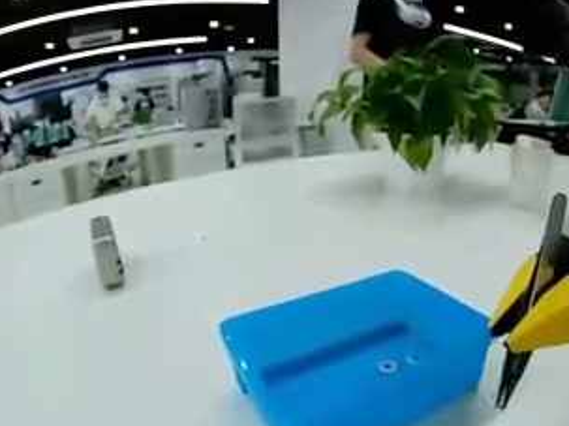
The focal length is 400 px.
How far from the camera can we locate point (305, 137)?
3.165 metres

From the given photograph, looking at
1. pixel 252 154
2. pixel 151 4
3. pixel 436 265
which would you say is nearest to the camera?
pixel 436 265

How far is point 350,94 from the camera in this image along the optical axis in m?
0.794

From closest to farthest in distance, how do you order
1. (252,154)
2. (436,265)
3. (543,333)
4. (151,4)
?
(543,333) < (436,265) < (252,154) < (151,4)

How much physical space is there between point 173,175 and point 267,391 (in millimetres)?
2621

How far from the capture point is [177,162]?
8.886ft

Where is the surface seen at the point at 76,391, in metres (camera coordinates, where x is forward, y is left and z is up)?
(0.283, 0.187, -0.142)

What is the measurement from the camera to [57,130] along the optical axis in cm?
486.5

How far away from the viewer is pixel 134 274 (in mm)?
510

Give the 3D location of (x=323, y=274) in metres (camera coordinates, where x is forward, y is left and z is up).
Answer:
(0.461, -0.046, -0.073)

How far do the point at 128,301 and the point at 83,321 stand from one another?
6.2 centimetres

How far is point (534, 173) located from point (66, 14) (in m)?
5.195

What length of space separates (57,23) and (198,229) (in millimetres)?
5498

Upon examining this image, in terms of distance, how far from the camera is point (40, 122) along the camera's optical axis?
474.2 centimetres

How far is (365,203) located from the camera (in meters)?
0.747

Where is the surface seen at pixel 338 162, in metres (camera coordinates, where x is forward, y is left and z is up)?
(1.189, -0.162, 0.155)

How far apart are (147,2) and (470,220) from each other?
5.022 meters

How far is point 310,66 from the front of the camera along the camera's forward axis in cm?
336.3

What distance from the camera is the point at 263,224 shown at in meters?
0.668

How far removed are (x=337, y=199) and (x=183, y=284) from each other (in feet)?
1.322

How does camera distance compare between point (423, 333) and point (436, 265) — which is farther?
point (436, 265)

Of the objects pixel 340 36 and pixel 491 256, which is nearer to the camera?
pixel 491 256

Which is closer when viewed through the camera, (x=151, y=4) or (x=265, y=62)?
(x=151, y=4)
